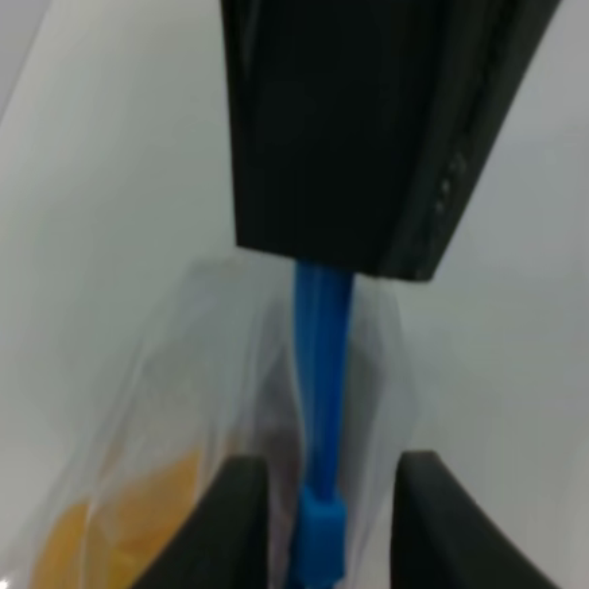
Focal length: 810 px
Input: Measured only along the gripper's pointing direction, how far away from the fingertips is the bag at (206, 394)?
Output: 21.2 cm
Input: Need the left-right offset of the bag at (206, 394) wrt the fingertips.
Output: Left: 4.8 cm
